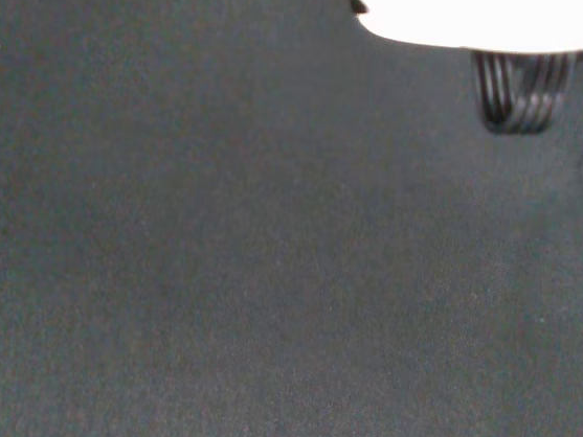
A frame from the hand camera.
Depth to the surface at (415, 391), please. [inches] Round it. 8 in
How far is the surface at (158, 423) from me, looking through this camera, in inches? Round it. 8 in
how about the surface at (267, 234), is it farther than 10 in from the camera No
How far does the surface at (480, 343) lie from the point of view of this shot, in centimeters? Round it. 21 cm
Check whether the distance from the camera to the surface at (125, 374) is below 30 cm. Yes
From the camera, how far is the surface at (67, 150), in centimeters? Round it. 20 cm
